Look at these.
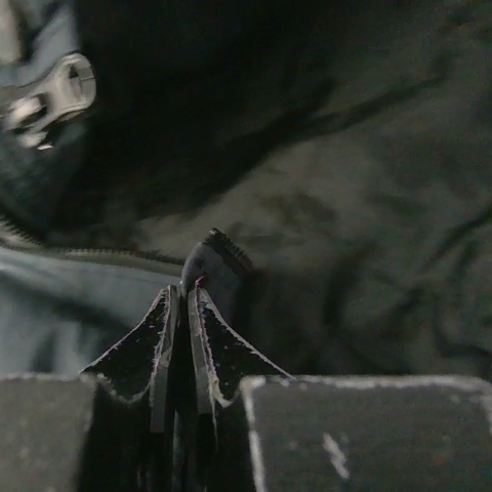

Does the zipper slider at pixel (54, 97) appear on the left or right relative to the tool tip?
left

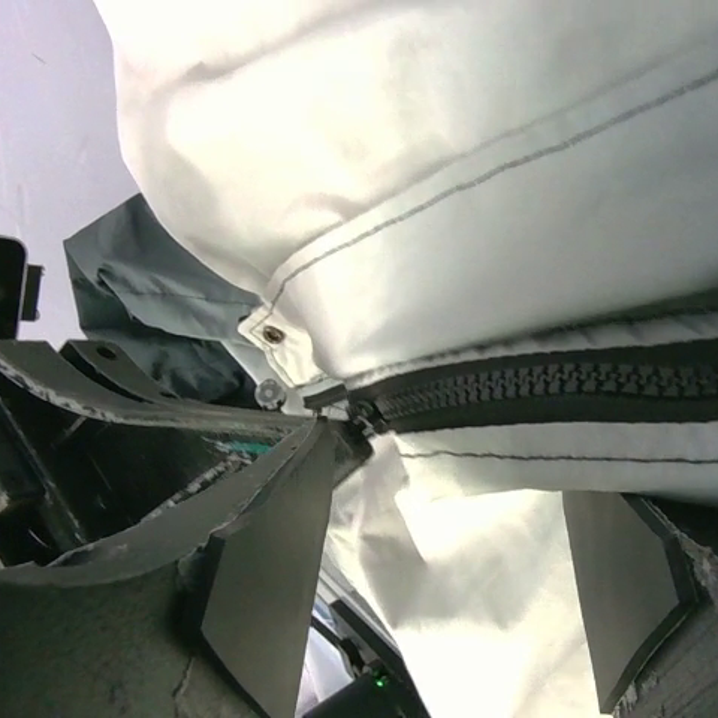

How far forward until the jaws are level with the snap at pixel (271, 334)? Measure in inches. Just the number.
5.6

